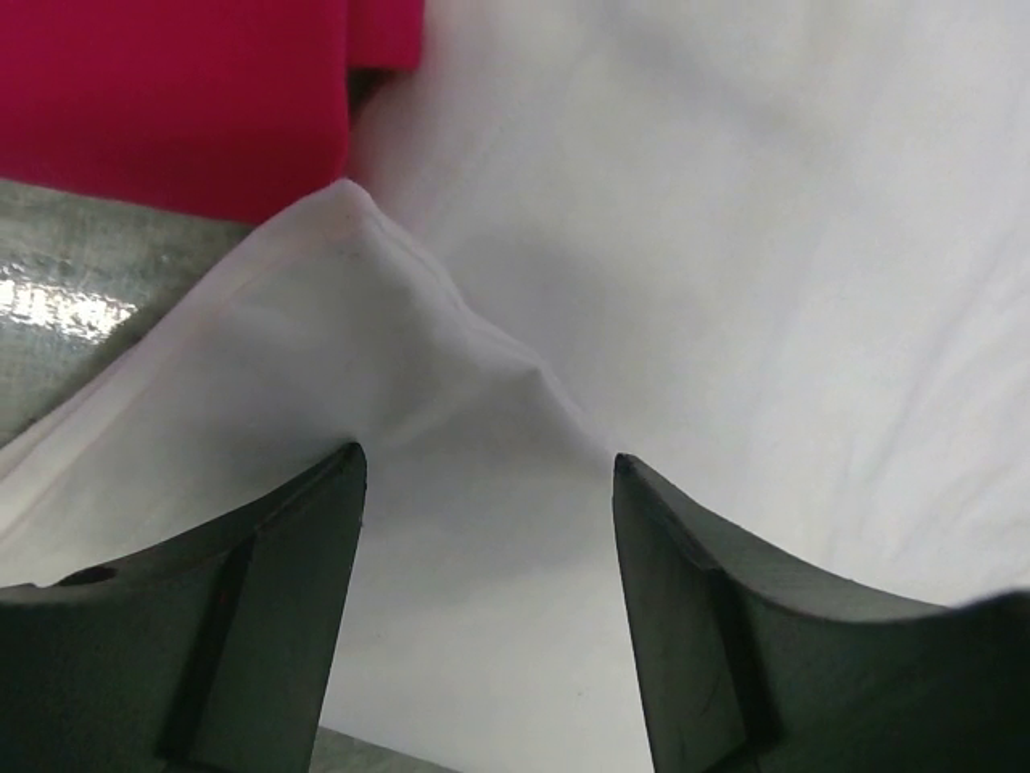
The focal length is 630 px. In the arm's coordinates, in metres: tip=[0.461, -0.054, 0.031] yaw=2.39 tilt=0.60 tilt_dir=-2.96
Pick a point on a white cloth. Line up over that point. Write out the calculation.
White cloth: pixel (742, 226)
Where the gripper would land: (467, 435)
Offset right in the image ≈ 0.075 m
Offset up in the image ≈ 0.050 m
Image right, in the arm's axes = (cos(yaw), sin(yaw)) = (cos(2.39), sin(2.39)) = (-0.731, 0.683)
Image up, in the arm's axes = (-sin(yaw), cos(yaw)) = (-0.683, -0.731)
Move = offset right × image right + offset up × image up = 0.075 × (-0.731, 0.683) + 0.050 × (-0.683, -0.731) = (-0.089, 0.015) m
Target = tip + move = (0.461, -0.054) + (-0.089, 0.015) = (0.372, -0.039) m
Distance to move = √((-0.089)² + 0.015²) = 0.090 m
Lined up before moving (within 0.02 m)? 0.090 ≥ 0.02, so no
